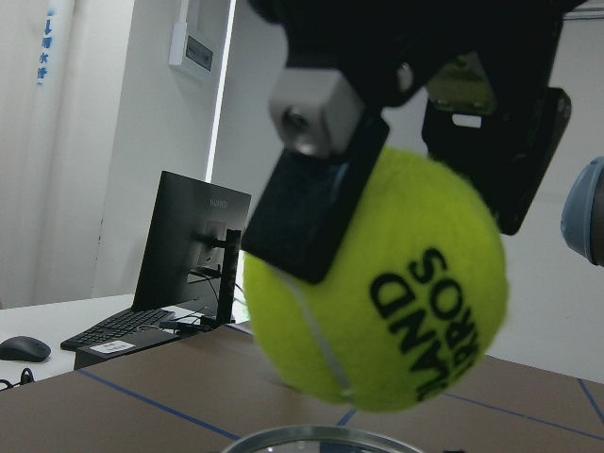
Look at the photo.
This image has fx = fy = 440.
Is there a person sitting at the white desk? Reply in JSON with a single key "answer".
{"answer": "no"}
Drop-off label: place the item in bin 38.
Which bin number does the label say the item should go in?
Bin 38
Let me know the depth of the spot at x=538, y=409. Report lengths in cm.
83.2
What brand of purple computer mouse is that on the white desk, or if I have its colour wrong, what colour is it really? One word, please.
Black
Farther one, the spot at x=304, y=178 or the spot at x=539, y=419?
spot at x=539, y=419
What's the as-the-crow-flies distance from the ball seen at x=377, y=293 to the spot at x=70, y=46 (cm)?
253.0
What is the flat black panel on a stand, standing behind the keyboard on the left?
It is a computer monitor, seen from behind.
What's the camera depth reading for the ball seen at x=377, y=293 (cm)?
10.8
